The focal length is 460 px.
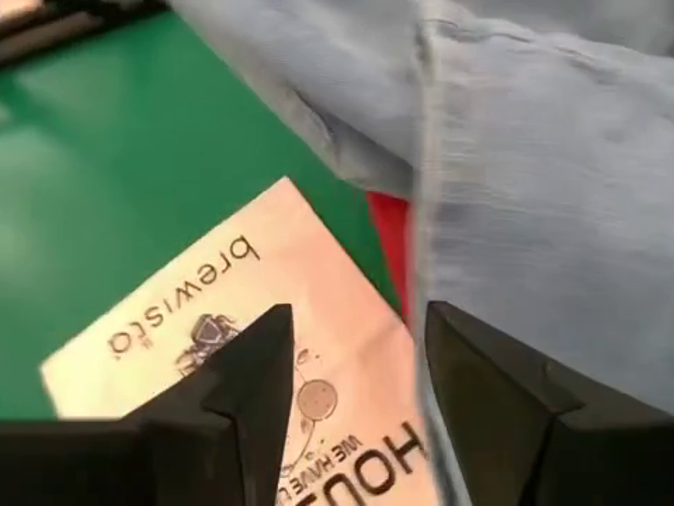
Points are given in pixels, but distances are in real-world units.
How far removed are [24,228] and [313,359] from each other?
1.222 feet

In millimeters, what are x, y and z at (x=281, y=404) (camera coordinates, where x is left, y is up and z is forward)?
(12, -31, 93)

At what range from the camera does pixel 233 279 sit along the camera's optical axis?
0.420 meters

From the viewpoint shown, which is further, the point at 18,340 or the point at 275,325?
the point at 18,340

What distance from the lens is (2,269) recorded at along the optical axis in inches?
18.72

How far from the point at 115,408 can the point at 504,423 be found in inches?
16.16

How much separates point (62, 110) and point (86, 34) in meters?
0.117

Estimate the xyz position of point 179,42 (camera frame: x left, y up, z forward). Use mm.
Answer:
(196, 260, 547)

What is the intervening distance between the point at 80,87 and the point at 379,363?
1.653ft

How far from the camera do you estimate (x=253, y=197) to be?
1.484 feet

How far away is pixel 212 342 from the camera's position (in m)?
0.405

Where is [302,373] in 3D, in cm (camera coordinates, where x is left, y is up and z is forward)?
(2.9, -10.0, 37.7)

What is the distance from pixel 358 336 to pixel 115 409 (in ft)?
0.753

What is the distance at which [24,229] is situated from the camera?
19.27 inches

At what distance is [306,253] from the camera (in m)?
0.414

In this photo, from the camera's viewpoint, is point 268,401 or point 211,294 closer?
point 268,401

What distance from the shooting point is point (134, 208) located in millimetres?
479

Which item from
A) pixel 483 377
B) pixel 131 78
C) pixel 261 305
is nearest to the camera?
pixel 483 377

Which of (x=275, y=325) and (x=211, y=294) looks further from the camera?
(x=211, y=294)

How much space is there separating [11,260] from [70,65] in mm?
271

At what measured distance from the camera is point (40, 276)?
46.2cm

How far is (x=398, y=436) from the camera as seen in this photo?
13.73 inches

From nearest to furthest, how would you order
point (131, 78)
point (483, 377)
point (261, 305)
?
point (483, 377) < point (261, 305) < point (131, 78)
